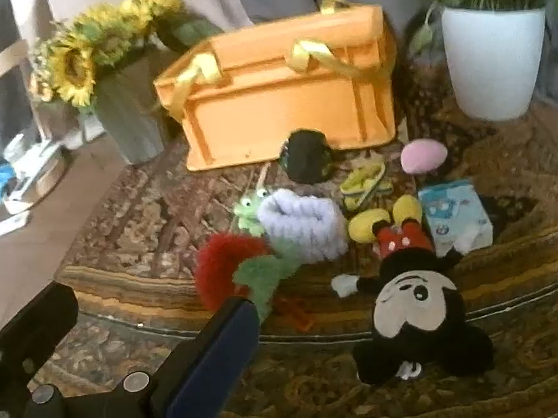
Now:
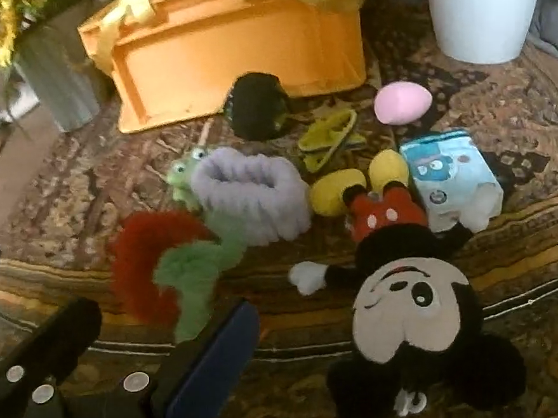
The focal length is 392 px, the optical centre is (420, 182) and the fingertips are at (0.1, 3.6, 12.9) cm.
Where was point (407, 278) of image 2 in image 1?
[411, 282]
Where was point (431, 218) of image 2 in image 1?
[437, 245]
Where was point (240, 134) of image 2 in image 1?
[293, 178]
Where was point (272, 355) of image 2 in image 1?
[315, 340]
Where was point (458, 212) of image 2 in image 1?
[453, 241]
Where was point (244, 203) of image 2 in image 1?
[299, 232]
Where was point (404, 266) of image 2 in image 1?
[410, 275]
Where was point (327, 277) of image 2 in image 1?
[358, 285]
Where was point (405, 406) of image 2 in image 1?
[406, 372]
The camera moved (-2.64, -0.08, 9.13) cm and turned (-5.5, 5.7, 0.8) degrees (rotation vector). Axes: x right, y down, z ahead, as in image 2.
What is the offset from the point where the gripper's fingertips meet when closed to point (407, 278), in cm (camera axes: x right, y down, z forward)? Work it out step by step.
Same point in image 1: (411, 282)
Lens distortion: small
With the camera's turn undone = (411, 282) rotated by (5.5, -5.7, -0.8) degrees = (373, 244)
Disparity in x = 373 − 407 = -34 px
Pixels from centre = 373 − 420 = -47 px
Depth = (focal length × move right − pixels from centre × move ahead) / disparity = (392 × (-2.64) − (-47) × 9.13) / (-34) = (-1034.88 − (-429.11)) / (-34) = -605.77 / (-34) = 17.8 cm
Right of the camera = (x − centre x) × depth / focal length = (407 − 420) × 17.8 / 392 = -0.6 cm
Down from the camera = (y − centre y) × depth / focal length = (278 − 182) × 17.8 / 392 = 4.4 cm
From the fingertips = (right, down, depth) − fingertips = (-0.6, 4.4, 17.8) − (0.1, 3.6, 12.9) = (-0.7, 0.8, 4.9) cm
Between the fingers? no
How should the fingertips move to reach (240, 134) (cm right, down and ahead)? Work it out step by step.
Same point in image 1: (293, 178)
Lens distortion: too large to triangulate
Depth by eye ≈ 32.1 cm
Right of the camera ≈ -15.9 cm
Down from the camera ≈ -4.2 cm
From the fingertips = (right, down, depth) − fingertips = (-15.9, -4.2, 32.1) − (0.1, 3.6, 12.9) = (-16.0, -7.8, 19.2) cm
Between the fingers? no
